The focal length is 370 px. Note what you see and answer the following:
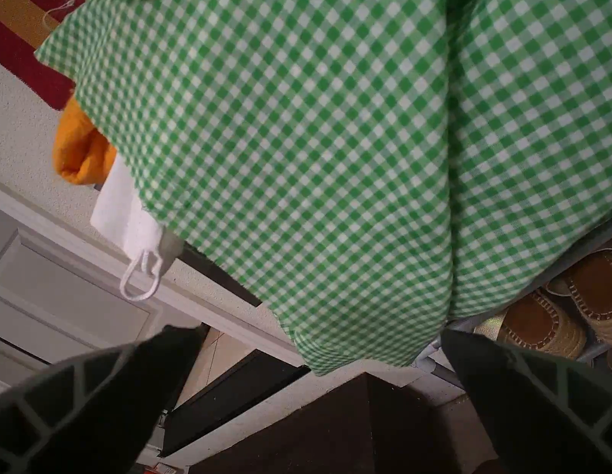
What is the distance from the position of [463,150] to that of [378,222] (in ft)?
0.129

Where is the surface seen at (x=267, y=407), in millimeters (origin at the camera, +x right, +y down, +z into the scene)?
(-110, 480, 1018)

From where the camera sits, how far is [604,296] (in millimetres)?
327

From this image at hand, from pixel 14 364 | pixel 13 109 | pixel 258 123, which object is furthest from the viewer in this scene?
pixel 14 364

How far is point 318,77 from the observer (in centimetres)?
11.3

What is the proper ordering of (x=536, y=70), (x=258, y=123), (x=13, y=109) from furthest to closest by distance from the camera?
(x=13, y=109) > (x=258, y=123) > (x=536, y=70)

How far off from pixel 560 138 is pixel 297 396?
0.989 m

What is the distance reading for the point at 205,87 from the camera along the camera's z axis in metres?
0.127

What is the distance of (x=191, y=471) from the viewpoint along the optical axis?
1.322 meters

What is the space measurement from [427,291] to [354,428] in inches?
31.27

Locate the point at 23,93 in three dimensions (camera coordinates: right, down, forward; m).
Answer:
(-0.425, -0.215, 0.502)

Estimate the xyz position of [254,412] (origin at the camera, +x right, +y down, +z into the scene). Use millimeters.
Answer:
(-149, 506, 1042)

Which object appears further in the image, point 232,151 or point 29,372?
point 29,372

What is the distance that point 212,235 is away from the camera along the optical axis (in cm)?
16.0

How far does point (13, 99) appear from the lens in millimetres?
507

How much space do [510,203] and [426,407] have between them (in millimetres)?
1045

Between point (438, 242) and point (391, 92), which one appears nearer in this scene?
point (391, 92)

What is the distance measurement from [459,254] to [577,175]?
52 mm

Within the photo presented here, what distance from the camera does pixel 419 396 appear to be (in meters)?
1.025

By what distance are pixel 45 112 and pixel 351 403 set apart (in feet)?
2.801

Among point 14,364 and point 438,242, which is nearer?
point 438,242

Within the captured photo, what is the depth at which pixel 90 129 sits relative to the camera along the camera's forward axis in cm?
19.3

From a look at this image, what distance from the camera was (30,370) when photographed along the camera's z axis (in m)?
1.160
